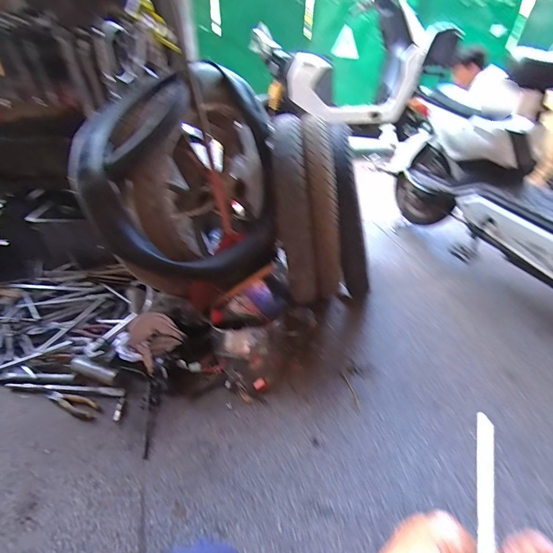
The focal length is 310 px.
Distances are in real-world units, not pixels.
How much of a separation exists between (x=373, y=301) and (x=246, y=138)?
727 millimetres

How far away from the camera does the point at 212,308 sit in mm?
946

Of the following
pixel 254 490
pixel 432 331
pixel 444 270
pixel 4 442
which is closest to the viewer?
pixel 254 490

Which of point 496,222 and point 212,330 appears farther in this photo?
point 496,222

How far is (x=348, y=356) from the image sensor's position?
972mm

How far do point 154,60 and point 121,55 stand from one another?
0.253 metres

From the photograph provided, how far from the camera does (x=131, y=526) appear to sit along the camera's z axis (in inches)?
26.11

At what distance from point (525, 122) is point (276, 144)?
2.770 ft

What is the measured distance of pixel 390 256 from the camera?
134.1 centimetres

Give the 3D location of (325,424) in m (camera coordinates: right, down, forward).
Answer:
(0.128, 0.385, 0.819)

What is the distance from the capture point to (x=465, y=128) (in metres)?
1.175

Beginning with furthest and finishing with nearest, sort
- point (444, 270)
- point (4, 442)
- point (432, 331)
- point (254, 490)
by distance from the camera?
point (444, 270) > point (432, 331) > point (4, 442) > point (254, 490)

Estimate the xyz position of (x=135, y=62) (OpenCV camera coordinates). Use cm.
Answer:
(-50.2, -76.5, 112.3)

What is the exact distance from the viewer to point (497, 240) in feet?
3.729

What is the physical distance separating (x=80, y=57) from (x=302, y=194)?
88.6 centimetres

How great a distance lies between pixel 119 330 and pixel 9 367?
35.4 cm

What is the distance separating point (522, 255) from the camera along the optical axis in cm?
106.3

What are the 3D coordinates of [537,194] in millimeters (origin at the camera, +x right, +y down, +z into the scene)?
(922, -290, 1111)

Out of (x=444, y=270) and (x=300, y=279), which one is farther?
(x=444, y=270)

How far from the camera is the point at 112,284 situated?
1.186m

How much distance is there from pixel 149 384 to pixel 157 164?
0.617 meters

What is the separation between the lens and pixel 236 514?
67.6 cm

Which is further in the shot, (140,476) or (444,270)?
(444,270)
